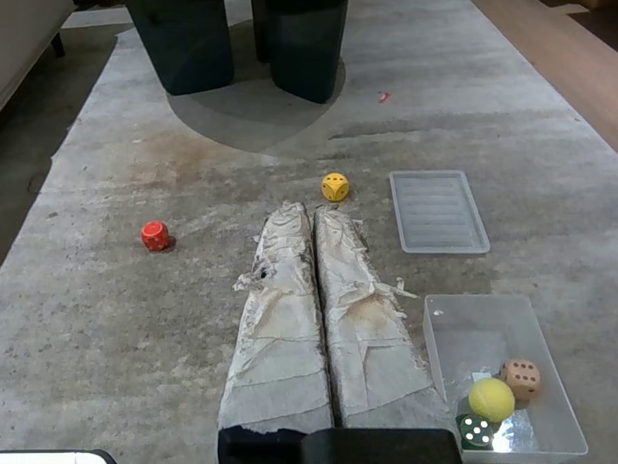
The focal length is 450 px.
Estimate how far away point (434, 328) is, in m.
0.838
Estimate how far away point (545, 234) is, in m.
0.971
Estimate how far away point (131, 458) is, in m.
0.719
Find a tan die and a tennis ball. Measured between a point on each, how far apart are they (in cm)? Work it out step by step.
Tan die: pixel (520, 378), depth ≈ 70.3 cm
Tennis ball: pixel (491, 399), depth ≈ 68.2 cm
Difference in the image plane ≈ 6.2 cm
Depth difference = 70.3 - 68.2 = 2.1 cm
Total distance = sqrt(difference in the image plane^2 + depth difference^2) = sqrt(6.2^2 + 2.1^2) = 6.5 cm
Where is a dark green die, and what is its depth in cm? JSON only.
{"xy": [475, 430], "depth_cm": 65.5}
